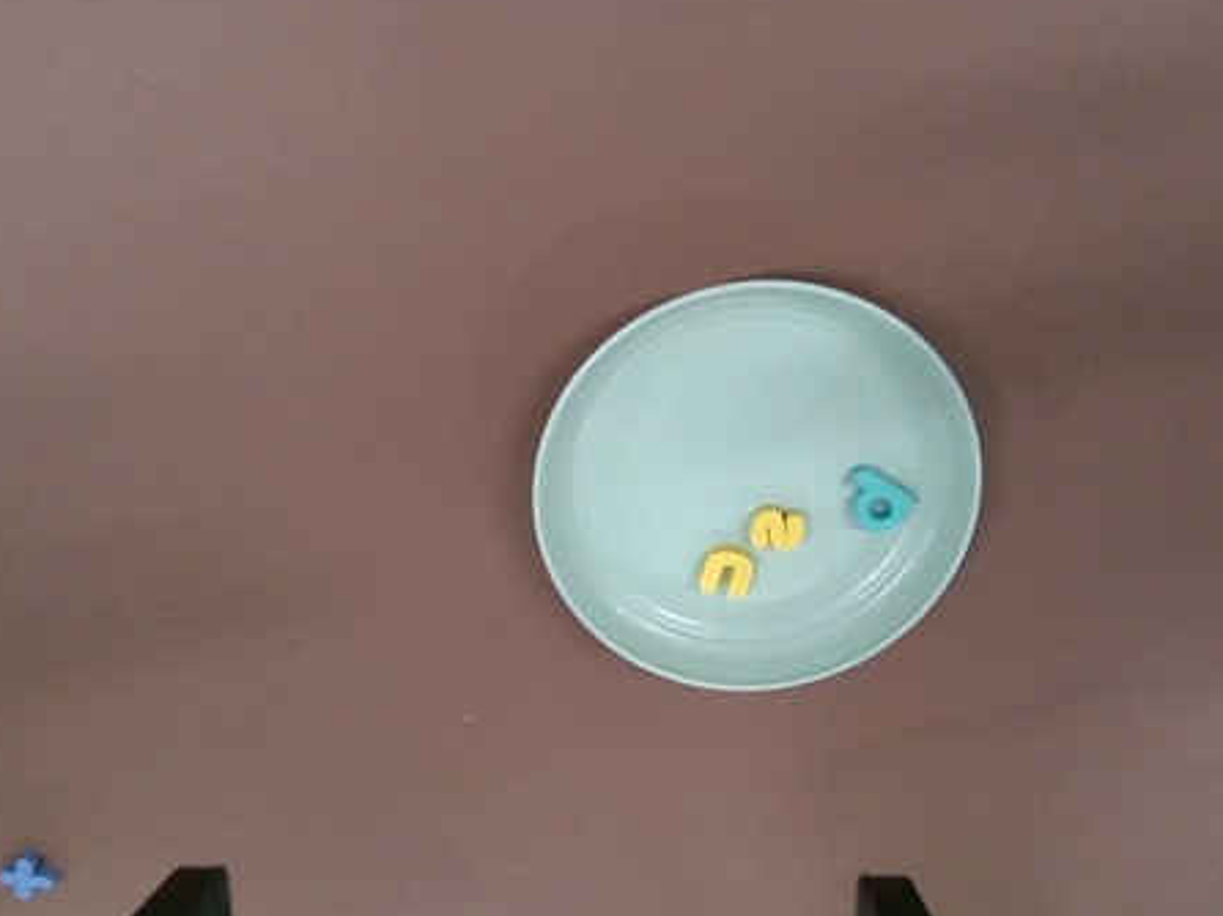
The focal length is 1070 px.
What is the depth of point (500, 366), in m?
0.468
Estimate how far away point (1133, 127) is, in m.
0.425
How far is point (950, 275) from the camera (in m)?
0.450
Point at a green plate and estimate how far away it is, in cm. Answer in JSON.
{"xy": [741, 399], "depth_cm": 47.0}
